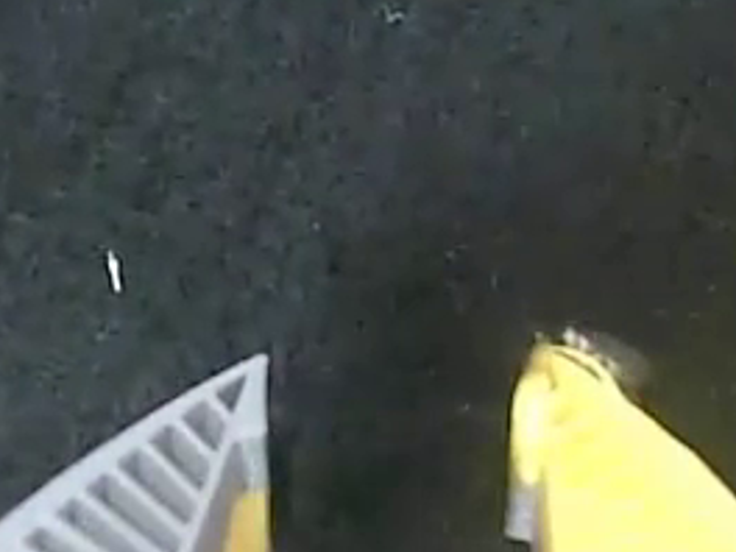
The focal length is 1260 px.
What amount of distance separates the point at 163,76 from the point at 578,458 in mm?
62

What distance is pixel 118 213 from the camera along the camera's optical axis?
141mm

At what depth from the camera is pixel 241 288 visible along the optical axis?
0.143 m

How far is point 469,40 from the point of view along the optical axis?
14.2 cm

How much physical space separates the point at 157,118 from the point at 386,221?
0.092 feet

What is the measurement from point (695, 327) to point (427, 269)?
0.032m

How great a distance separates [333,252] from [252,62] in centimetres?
2.3

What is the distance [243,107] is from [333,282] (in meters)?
0.022

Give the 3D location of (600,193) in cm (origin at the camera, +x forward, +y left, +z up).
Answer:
(14.5, -2.7, 0.9)

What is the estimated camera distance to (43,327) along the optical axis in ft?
0.466

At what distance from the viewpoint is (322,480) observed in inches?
5.76

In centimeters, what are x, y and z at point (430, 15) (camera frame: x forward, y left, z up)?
(14.1, -0.7, 2.9)

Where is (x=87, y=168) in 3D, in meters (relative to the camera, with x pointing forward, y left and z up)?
(0.141, 0.031, 0.012)

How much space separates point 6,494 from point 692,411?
0.079m

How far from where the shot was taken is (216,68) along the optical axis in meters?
0.140

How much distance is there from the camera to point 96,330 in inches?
5.61

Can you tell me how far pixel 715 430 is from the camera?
5.87 inches

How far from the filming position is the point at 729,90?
0.476ft
